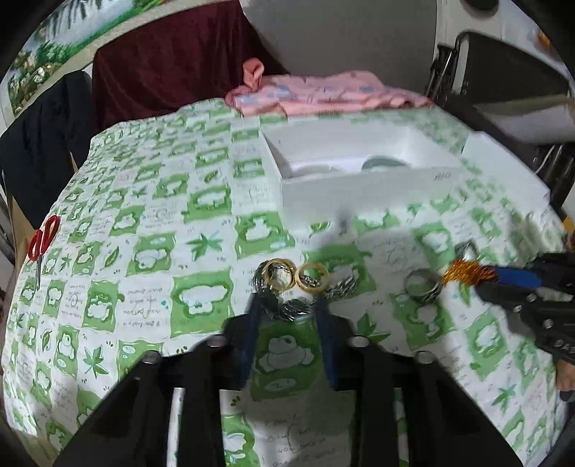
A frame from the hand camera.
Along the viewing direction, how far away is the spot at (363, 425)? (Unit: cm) 4.0
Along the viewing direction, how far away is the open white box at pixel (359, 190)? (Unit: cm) 15.8
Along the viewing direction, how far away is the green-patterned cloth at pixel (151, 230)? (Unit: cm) 17.5
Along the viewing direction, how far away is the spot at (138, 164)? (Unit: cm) 26.5
